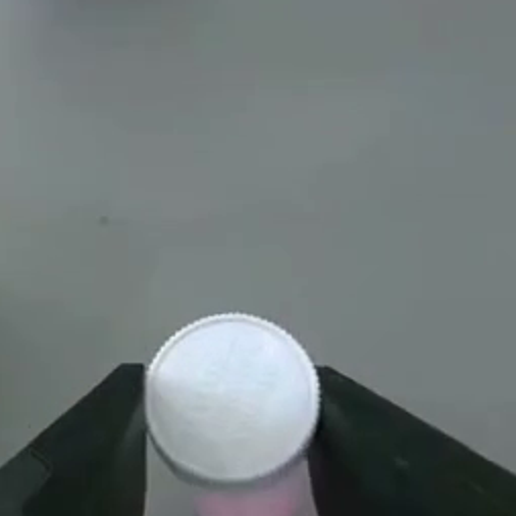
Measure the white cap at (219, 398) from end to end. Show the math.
True size ≈ 2.5 cm
Edges: (145, 398), (319, 398)
Size in the image = 319 - 145 = 174 px
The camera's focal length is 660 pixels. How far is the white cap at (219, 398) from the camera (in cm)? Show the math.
Distance from the camera = focal length * true size / size in the image = 660 * 2.5 / 174 = 9.5 cm
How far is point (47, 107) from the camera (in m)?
0.23
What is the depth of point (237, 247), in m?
0.19
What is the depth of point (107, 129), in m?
0.22
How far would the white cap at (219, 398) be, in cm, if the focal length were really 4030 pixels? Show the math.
Distance from the camera = focal length * true size / size in the image = 4030 * 2.5 / 174 = 57.9 cm
